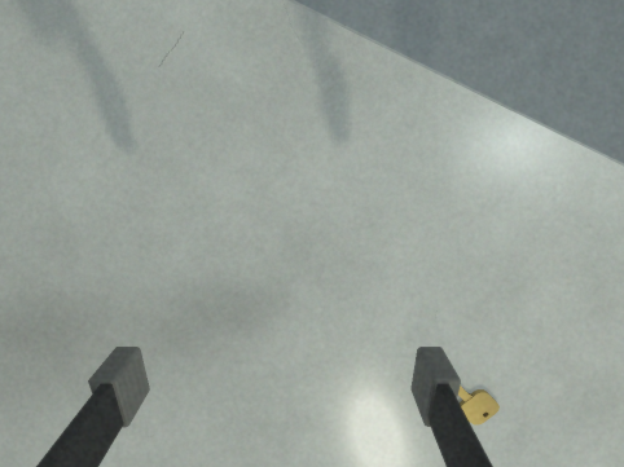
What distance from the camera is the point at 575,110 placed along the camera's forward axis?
103.8 centimetres

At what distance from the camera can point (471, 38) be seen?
96.8 centimetres

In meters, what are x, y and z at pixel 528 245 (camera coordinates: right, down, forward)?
(0.130, 0.007, 0.184)

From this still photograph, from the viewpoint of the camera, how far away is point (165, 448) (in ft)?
0.694

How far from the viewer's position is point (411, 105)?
0.161 meters

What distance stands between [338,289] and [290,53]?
13.1 cm

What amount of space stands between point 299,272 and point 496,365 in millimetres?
147

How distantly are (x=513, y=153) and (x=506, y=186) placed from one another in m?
0.019

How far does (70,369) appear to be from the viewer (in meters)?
0.193

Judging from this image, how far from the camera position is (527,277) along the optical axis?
0.623 feet

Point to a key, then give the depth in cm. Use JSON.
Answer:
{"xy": [478, 405], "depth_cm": 21.0}

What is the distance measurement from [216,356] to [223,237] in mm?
79

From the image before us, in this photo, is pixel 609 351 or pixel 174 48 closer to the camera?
pixel 174 48

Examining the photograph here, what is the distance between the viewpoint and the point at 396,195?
173mm

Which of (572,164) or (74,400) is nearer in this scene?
(572,164)

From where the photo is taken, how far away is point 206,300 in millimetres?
185

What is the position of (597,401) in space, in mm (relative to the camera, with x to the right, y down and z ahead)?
(200, 118, 217)

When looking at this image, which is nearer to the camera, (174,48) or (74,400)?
(174,48)
